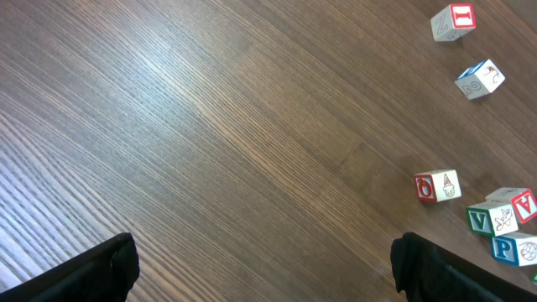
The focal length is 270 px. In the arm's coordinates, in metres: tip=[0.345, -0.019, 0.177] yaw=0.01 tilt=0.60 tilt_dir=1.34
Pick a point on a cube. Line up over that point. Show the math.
Cube: at (437, 183)
Going straight down, the gripper lands at: (238, 207)
Error right in the picture ≈ 0.206 m
Error up in the picture ≈ 0.026 m
Picture right, in the arm's axes = (cos(yaw), sin(yaw)) = (cos(0.01), sin(0.01)) = (1.000, 0.010)
Picture up, in the arm's axes = (-sin(yaw), cos(yaw)) = (-0.010, 1.000)
Move = error right × picture right + error up × picture up = 0.206 × (1.000, 0.010) + 0.026 × (-0.010, 1.000) = (0.206, 0.028) m
Target = tip + move = (0.345, -0.019) + (0.206, 0.028) = (0.551, 0.009) m
Length of the move = √(0.206² + 0.028²) = 0.208 m
Lined up already (within 0.02 m)? 0.208 ≥ 0.02, so no
